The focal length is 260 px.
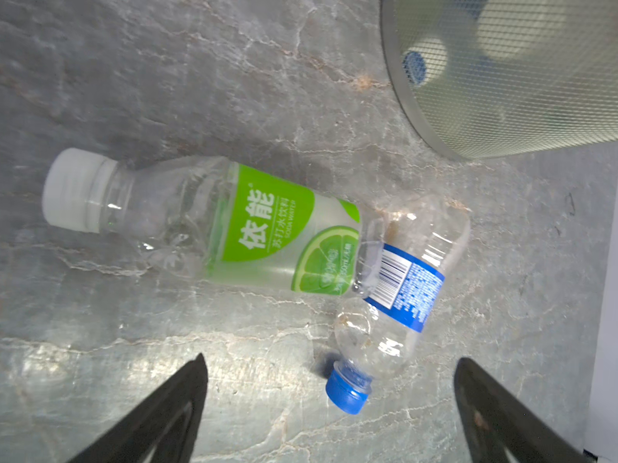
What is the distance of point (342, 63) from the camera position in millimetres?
210

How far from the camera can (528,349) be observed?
363mm

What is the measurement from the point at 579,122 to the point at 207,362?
289 millimetres

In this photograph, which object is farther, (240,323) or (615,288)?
(615,288)

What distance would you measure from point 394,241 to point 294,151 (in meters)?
0.096

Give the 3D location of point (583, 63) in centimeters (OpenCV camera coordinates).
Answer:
(15.9, -9.1, 14.0)

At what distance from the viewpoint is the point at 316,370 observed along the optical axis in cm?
20.7

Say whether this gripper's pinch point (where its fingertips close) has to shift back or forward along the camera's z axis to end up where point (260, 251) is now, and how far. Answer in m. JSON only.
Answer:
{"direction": "forward", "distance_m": 0.032}

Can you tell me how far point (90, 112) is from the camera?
0.143 meters

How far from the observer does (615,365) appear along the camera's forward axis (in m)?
0.484

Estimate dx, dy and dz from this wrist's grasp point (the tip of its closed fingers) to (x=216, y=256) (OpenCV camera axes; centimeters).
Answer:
(-4.6, -3.9, 2.5)

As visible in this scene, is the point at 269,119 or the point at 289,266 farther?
the point at 269,119

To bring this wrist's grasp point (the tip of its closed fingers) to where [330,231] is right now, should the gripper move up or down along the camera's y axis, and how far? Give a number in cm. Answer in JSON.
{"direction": "up", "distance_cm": 5.0}

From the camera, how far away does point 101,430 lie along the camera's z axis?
0.491 ft

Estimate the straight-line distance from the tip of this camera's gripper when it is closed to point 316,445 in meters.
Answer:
0.159

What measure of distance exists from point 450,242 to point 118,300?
0.208 m

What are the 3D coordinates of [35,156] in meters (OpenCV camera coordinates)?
(-0.133, -0.034, 0.135)

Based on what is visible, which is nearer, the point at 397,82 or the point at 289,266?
the point at 289,266

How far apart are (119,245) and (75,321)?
0.041 metres

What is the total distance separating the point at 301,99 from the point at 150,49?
9.5 cm

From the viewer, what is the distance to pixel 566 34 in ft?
0.452

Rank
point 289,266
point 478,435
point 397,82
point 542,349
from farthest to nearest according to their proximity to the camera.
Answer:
point 542,349 > point 397,82 > point 289,266 > point 478,435

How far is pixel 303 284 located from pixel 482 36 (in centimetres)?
19.1

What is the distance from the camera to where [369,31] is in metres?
0.221

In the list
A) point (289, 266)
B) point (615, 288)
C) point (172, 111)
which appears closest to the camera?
point (289, 266)

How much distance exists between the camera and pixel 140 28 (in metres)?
0.151

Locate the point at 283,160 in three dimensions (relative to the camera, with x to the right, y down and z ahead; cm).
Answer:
(-1.8, -4.8, 19.0)
